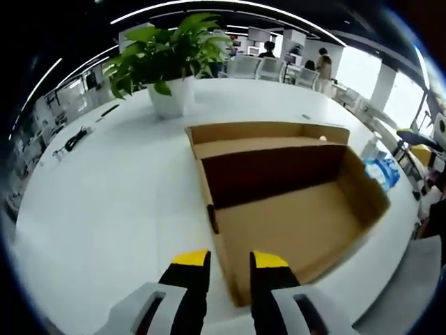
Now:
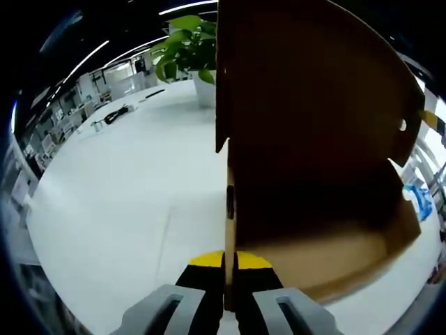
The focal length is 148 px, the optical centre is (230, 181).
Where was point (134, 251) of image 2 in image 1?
[135, 279]
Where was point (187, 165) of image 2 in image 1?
[159, 182]
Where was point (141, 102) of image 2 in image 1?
[98, 122]
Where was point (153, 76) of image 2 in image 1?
[105, 89]
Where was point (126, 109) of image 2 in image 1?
[85, 132]
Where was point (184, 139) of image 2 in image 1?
[150, 156]
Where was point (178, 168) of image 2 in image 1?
[151, 187]
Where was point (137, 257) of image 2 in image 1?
[141, 284]
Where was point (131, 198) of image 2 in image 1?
[114, 227]
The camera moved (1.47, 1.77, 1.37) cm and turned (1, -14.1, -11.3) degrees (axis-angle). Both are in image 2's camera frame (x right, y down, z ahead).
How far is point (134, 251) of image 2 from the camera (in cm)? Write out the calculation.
Match in image 1: (135, 279)
Lens distortion: too large to triangulate
Depth ≈ 16.1 cm
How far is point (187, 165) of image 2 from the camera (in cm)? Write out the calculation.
Match in image 1: (159, 182)
Lens distortion: too large to triangulate
Depth ≈ 26.4 cm
